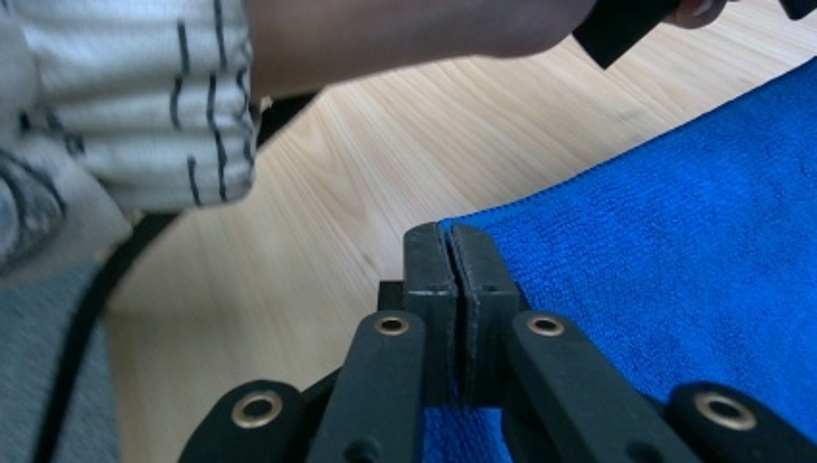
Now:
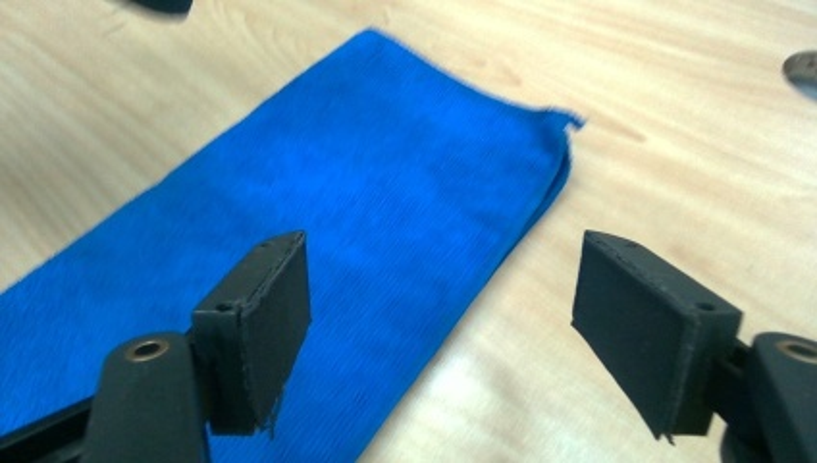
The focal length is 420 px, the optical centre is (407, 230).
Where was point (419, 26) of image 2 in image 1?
out of view
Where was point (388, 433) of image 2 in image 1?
out of view
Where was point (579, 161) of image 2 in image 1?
out of view
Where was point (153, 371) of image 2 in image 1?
on the gripper
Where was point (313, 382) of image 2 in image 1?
out of view
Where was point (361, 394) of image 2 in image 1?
out of view
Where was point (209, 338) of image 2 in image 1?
on the gripper
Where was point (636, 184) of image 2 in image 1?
out of view
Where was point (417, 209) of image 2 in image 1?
out of view
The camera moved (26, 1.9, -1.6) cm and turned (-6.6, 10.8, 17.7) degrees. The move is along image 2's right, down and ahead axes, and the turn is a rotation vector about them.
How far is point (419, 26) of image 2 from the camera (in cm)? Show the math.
Same point in image 1: out of view, so can't triangulate
Estimated depth: about 26.9 cm
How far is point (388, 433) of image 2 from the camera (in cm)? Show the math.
Same point in image 1: out of view, so can't triangulate
Estimated depth: about 14.4 cm
